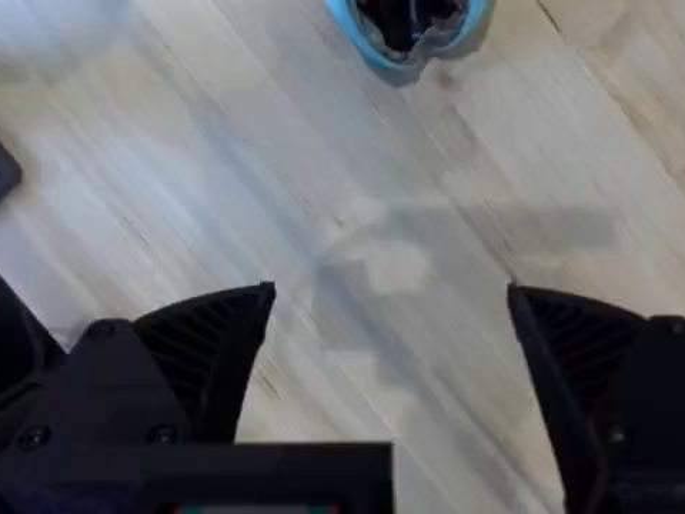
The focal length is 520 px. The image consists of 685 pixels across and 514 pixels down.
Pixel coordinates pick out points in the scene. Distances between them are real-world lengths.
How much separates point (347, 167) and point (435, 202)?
0.232ft

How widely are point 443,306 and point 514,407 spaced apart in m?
0.10

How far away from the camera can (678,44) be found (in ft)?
1.14

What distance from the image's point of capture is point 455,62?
0.37 meters

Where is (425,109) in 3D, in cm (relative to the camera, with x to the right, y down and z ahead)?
(6.1, -10.8, 37.6)

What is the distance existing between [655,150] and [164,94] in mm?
363

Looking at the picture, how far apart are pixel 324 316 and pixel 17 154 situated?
267 mm

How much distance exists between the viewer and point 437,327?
39.5cm

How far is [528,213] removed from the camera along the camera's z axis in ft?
1.23

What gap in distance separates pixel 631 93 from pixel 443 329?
0.22 metres

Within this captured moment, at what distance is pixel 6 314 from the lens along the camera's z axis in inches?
17.43

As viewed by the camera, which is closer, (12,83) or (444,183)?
(444,183)

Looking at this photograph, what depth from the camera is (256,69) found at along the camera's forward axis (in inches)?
15.34

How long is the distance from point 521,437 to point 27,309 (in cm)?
40.3

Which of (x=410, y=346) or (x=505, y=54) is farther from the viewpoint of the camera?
(x=410, y=346)

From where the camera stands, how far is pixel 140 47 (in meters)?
0.40

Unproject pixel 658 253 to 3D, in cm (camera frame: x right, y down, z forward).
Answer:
(23.2, -0.3, 36.6)

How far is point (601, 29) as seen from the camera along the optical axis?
1.156 ft

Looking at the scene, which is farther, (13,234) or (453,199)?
(13,234)

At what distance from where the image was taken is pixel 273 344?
1.359ft

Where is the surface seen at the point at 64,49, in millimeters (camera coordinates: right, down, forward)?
(-207, -156, 407)
